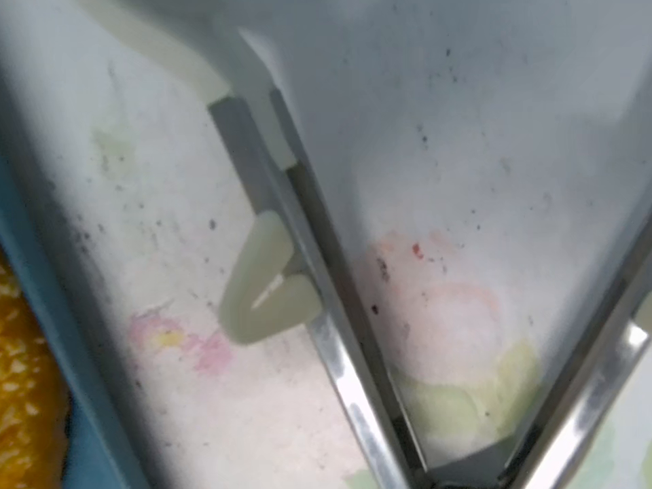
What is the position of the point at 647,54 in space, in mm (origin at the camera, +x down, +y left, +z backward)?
(-36, -64, -84)

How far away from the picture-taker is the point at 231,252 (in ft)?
0.392

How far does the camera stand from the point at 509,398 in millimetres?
112

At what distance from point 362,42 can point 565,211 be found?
0.055 meters

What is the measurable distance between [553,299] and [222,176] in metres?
0.082

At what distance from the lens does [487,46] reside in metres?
0.092

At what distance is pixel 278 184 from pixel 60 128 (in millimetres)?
57

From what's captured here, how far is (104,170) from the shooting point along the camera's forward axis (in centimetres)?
12.1

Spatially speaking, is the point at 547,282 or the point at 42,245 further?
the point at 42,245

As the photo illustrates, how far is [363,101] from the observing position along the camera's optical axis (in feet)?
0.334

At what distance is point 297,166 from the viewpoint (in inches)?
4.01

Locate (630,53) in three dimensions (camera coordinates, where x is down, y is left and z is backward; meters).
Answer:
(-0.036, -0.061, -0.085)

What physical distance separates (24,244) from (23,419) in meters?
0.037

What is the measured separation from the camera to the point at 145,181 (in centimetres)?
12.0

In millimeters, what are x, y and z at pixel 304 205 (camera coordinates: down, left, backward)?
(-7, 3, -102)

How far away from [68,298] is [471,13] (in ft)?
0.382

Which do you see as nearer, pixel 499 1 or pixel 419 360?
pixel 499 1

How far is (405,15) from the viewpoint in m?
0.095

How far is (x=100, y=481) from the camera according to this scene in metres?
0.147

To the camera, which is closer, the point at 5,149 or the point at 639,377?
the point at 639,377

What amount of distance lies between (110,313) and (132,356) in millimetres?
12
